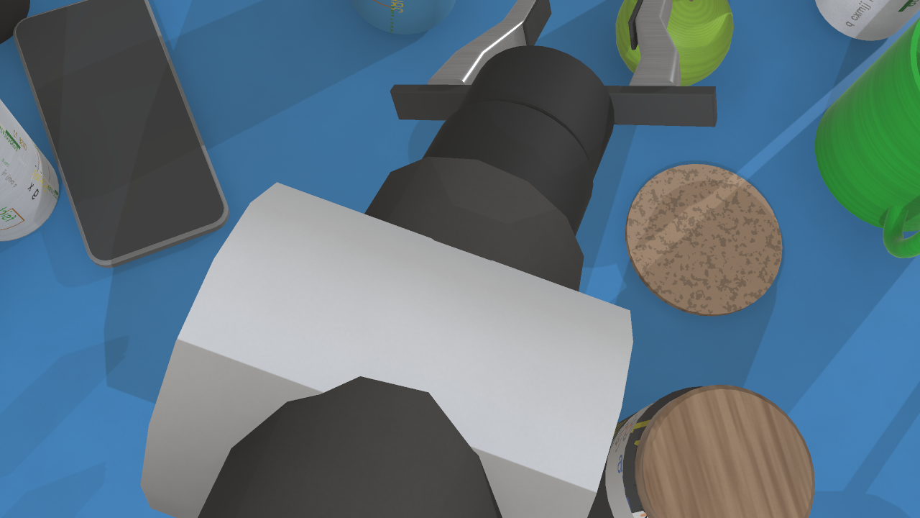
Estimate the distance between the camera and the phone near (120, 129).
=> 500 mm
How far does the coaster near (703, 239) lie from the point of view of this shot?
=> 517 mm
What's the range from the camera to the surface at (162, 360)?
=> 473 mm
What's the 3D distance the phone near (120, 129) to the coaster near (703, 239)?
=> 319 mm
In the actual world, the surface at (780, 188) is how far from the surface at (162, 360)?
=> 348 mm
depth check: the surface at (688, 469) vs the surface at (603, 232), which is farther
=> The surface at (603, 232)
How far is the surface at (892, 270) to the surface at (368, 474)?
=> 415 mm
Camera distance of the surface at (620, 54)?
=> 530 mm
